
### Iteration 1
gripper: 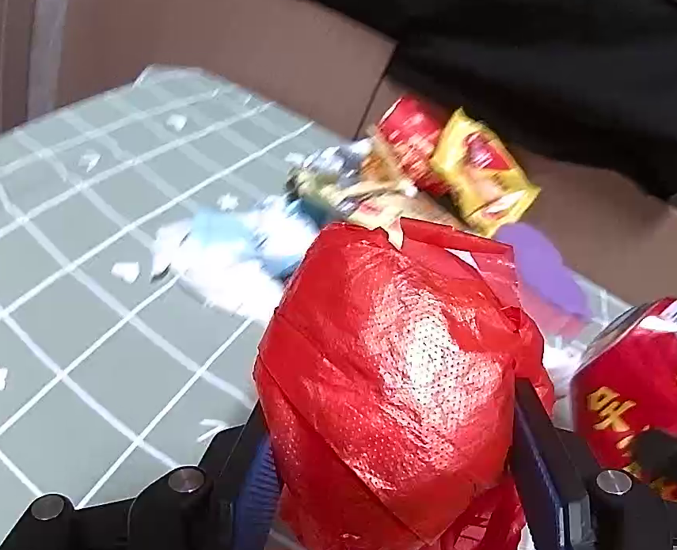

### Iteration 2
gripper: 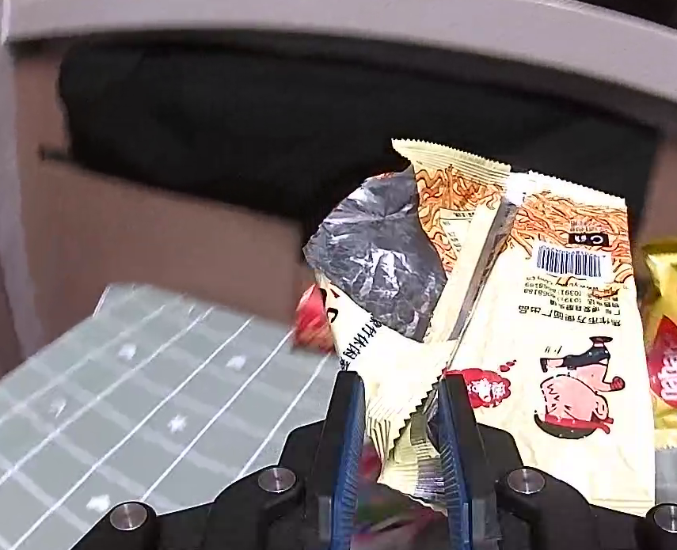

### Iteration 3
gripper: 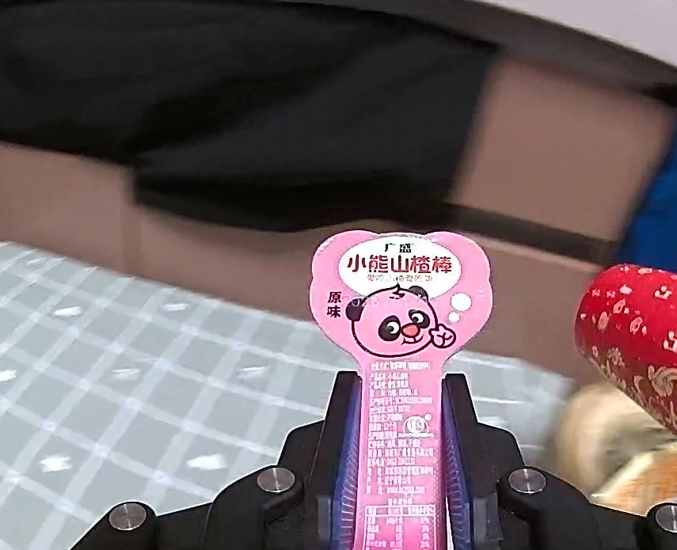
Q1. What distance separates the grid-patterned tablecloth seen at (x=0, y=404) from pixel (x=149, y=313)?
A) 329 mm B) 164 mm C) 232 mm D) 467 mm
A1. B)

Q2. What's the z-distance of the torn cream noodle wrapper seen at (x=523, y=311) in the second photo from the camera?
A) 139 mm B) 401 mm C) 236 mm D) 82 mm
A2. A)

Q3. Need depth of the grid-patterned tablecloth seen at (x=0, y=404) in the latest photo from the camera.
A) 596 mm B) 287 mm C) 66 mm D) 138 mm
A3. B)

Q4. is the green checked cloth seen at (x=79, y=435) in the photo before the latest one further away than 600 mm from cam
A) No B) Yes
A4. A)

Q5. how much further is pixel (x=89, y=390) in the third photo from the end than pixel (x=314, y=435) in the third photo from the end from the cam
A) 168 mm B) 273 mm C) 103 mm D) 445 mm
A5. C)

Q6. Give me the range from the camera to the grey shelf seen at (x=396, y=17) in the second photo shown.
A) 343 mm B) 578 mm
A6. A)

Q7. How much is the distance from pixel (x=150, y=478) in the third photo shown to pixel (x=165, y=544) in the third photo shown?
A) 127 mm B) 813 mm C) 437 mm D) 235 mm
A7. D)

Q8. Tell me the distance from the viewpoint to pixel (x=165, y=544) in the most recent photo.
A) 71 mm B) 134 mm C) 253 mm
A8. A)

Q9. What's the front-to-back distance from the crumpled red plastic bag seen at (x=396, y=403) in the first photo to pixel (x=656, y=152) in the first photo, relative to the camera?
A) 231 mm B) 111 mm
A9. A)

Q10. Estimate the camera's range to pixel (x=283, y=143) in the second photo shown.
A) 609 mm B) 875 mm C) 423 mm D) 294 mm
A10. C)

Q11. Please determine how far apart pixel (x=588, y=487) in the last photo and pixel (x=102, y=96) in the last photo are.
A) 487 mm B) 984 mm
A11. A)

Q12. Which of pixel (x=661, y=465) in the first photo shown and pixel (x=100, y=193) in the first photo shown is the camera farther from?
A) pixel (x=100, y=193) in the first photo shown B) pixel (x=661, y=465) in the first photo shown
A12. A)

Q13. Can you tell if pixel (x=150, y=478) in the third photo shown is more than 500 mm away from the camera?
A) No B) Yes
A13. A)

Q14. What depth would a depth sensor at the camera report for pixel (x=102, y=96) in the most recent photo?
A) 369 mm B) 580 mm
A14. A)

